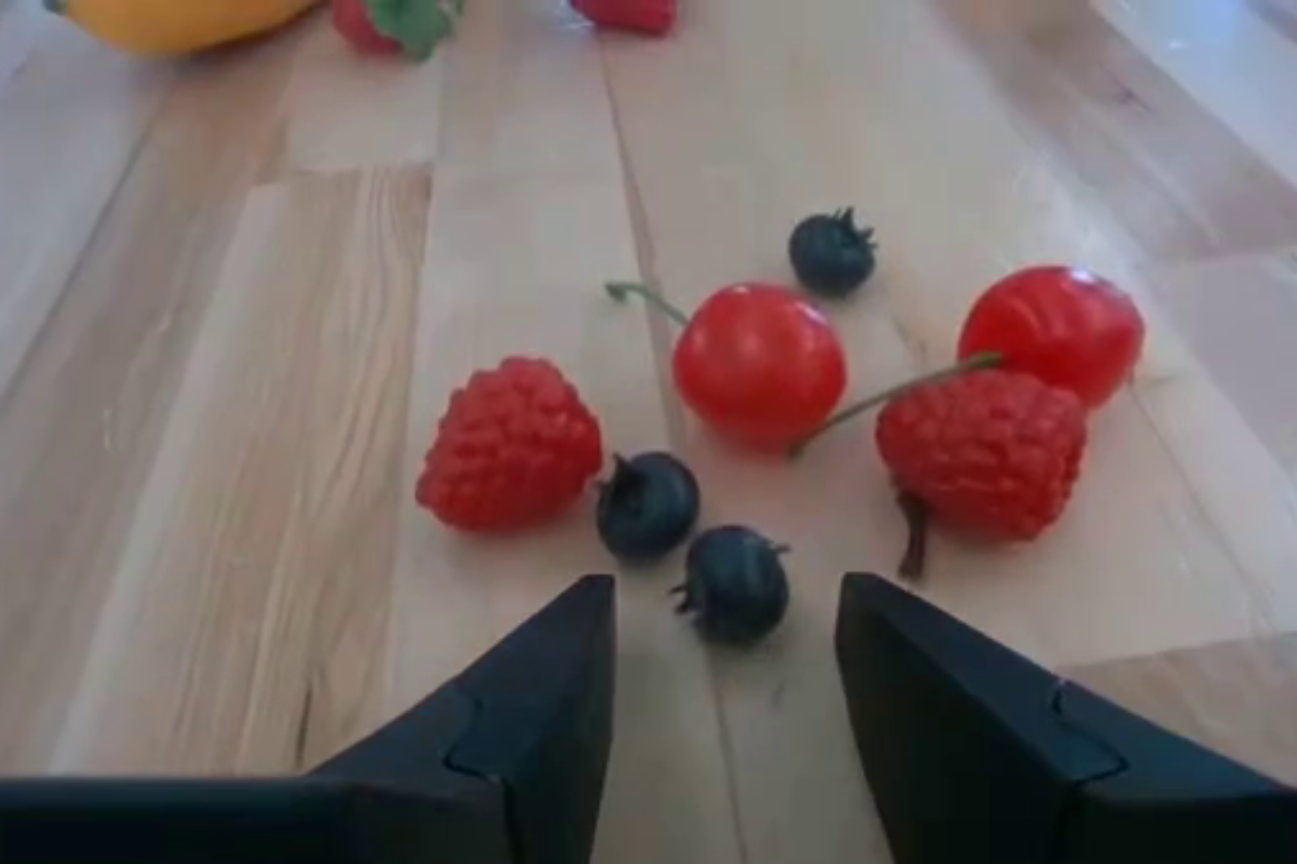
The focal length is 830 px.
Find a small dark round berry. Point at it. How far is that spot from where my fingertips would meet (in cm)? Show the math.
Where the fingertips would meet: at (743, 612), depth ≈ 11.0 cm
Small dark round berry: at (647, 496), depth ≈ 11.7 cm
Forward = object depth - fingertip depth = 11.7 - 11.0 = 0.7 cm
Right of the fingertips ≈ -1.3 cm
Down from the fingertips ≈ -1.5 cm
Total distance = √(forward² + right² + down²) = √(0.7² + (-1.3)² + (-1.5)²) = 2.1 cm
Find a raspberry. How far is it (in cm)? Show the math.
Location: (516, 457)
Edges: (441, 519), (572, 388)
Apparent span = √((572 - 441)² + (519 - 388)²) = 185 px
Physical span ≈ 2.6 cm
Depth = focal length × physical span / apparent span = 830 × 2.6 / 185 = 11.7 cm
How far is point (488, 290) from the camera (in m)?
0.16
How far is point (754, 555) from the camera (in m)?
0.11
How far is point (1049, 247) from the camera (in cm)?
16.0
